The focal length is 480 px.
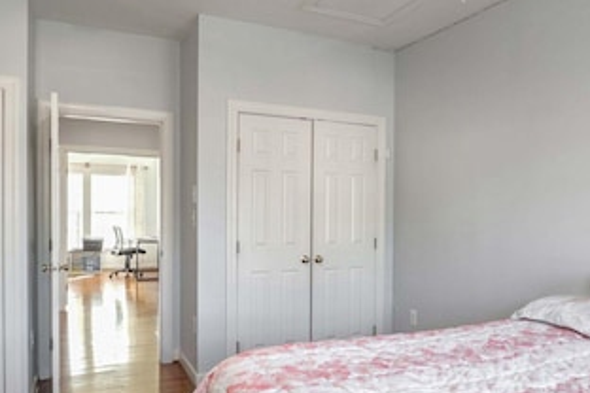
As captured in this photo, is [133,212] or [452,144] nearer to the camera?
[452,144]

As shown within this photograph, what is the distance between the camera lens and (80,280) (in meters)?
9.50

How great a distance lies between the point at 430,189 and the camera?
3.91 meters

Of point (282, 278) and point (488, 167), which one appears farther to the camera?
point (282, 278)

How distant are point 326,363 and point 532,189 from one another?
6.30 feet

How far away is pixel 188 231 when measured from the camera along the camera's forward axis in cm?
407

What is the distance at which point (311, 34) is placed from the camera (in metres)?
4.05

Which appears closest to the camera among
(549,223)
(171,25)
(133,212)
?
(549,223)

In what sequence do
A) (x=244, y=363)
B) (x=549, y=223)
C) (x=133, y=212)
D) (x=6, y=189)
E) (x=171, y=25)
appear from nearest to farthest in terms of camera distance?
(x=244, y=363) → (x=549, y=223) → (x=6, y=189) → (x=171, y=25) → (x=133, y=212)

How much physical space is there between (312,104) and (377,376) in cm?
278

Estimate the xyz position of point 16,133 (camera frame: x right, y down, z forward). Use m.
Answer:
(-1.78, -0.41, 3.35)

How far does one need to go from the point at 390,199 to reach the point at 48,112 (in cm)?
283

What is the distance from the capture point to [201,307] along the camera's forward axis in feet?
12.0

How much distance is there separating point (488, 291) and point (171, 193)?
2.81 metres

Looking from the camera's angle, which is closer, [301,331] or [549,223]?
[549,223]

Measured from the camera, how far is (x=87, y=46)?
4088 mm

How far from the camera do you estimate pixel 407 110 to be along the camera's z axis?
4.22 m

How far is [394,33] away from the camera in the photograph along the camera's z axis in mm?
3915

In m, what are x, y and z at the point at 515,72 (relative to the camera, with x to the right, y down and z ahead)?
(1.50, -0.83, 3.08)

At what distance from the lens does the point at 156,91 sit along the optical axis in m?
4.26

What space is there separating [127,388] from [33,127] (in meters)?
2.09

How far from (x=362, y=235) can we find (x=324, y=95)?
1277 millimetres

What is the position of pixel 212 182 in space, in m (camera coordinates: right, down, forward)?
(-0.60, -0.10, 3.75)
